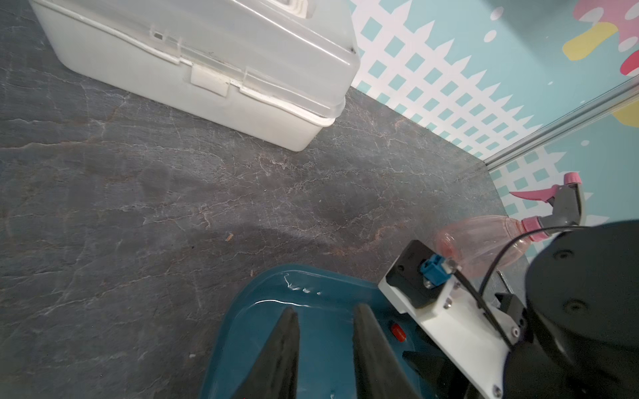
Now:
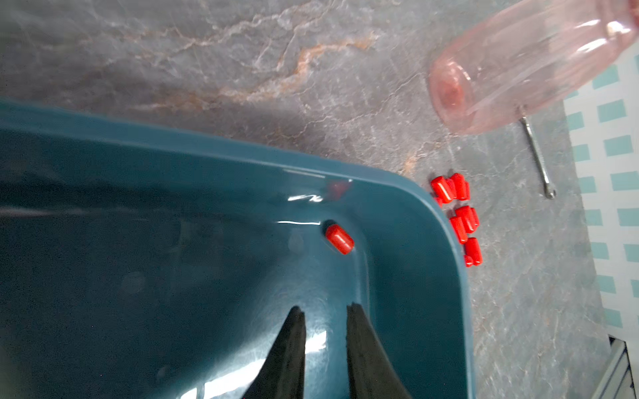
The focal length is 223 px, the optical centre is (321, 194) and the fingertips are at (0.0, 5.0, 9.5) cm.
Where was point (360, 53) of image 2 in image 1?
[400, 229]
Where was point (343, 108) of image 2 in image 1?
[394, 257]
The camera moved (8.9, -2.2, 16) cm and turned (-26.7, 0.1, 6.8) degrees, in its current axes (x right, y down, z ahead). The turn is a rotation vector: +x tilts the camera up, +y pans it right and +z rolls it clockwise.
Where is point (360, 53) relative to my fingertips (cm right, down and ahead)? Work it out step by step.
In image 1: (400, 229)
Lens distortion: small, but non-square pixels can throw off triangulation
Depth ≈ 17.5 cm
Right of the camera ≈ 3.1 cm
Down from the camera ≈ -10.3 cm
Offset = (right, down, depth) - fingertips = (3.1, -10.3, 17.5) - (0.0, 5.0, 9.5) = (3.1, -15.3, 8.0) cm
Is that point where the fingertips would close? no
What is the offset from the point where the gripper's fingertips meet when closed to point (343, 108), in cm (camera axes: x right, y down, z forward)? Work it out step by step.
In image 1: (394, 257)
Lens distortion: small
With the camera's turn undone = (394, 257) rotated by (26.7, -0.1, -6.8) degrees = (393, 142)
Parallax in x = 393 - 343 = 50 px
Pixels from centre = 393 - 321 = 72 px
Depth = (focal length · move right - pixels from centre · move ahead) / parallax = (223 · 8.9 - 72 · 16) / 50 = (1984.7 - 1152) / 50 = 832.7 / 50 = 16.7 cm
Right of the camera ≈ 1.6 cm
Down from the camera ≈ -6.0 cm
Offset = (right, down, depth) - fingertips = (1.6, -6.0, 16.7) - (0.0, 5.0, 9.5) = (1.6, -11.0, 7.2) cm
Is that point where the fingertips would close? no
